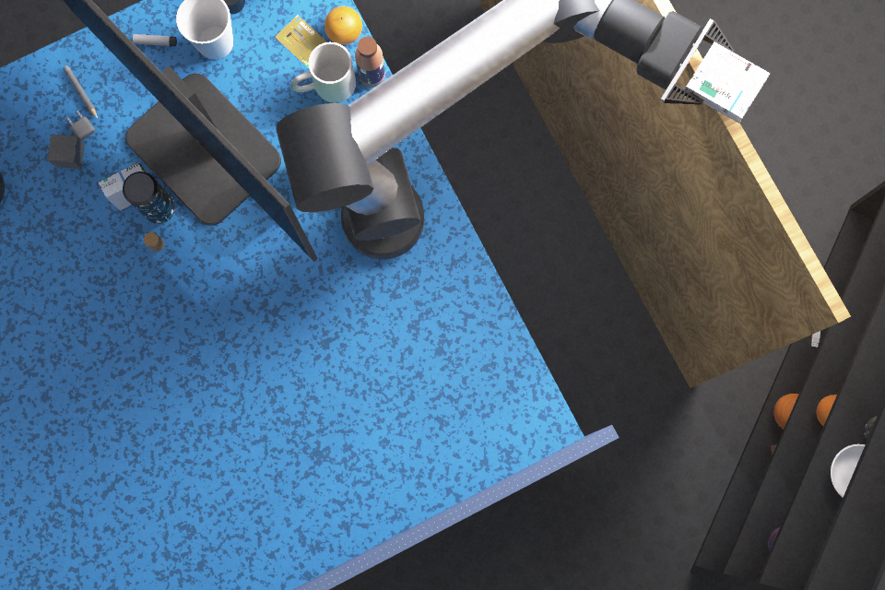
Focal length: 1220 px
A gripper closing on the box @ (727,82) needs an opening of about 0.09 m.
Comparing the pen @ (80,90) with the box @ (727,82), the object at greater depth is the pen.
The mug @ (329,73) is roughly 0.08 m across.
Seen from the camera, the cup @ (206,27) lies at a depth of 2.02 m.
